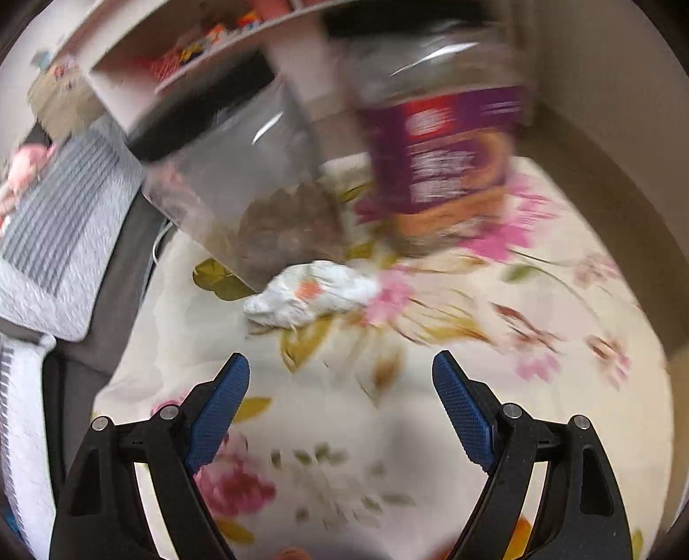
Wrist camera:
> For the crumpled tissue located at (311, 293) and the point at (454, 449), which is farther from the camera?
crumpled tissue located at (311, 293)
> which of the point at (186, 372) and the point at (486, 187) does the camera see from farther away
point at (186, 372)
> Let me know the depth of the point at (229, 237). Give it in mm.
159
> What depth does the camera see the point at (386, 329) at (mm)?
169
